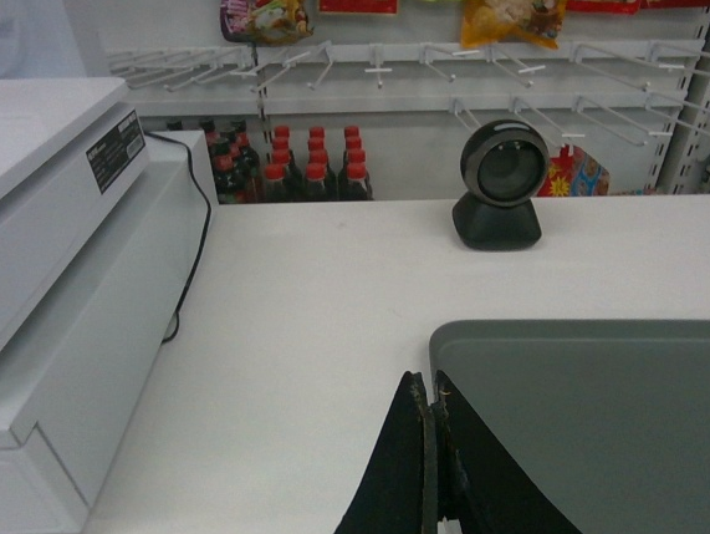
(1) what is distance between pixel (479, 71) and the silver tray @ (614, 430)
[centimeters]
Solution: ~81 centimeters
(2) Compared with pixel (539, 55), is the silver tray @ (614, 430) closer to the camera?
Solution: yes
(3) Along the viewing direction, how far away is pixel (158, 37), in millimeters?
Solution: Looks like 938 millimeters.
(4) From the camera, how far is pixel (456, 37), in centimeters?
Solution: Somewhere near 94 centimeters.
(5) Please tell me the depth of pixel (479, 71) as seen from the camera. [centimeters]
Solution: It's 98 centimeters away.
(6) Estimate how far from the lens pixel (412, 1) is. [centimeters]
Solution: It's about 91 centimeters away.
